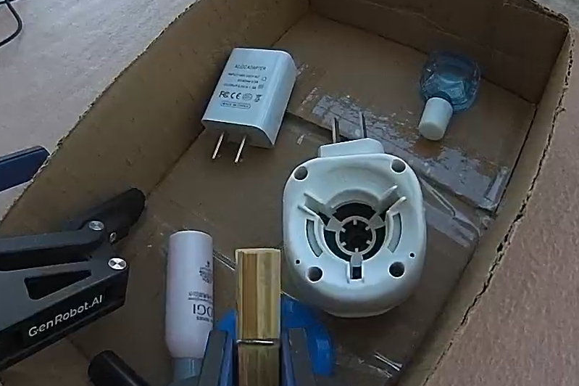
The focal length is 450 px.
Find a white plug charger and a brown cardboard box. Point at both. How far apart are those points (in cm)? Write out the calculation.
White plug charger: pixel (251, 95), depth ~ 21.4 cm
Brown cardboard box: pixel (360, 13), depth ~ 24.2 cm
Offset in the image plane ~ 9.1 cm
Depth offset = 24.2 - 21.4 = 2.8 cm
Straight-line distance = sqrt(offset in the image plane**2 + depth offset**2) = sqrt(9.1**2 + 2.8**2) = 9.5 cm
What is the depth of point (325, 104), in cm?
22.8
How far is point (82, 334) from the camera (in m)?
0.209
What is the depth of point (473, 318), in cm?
17.7
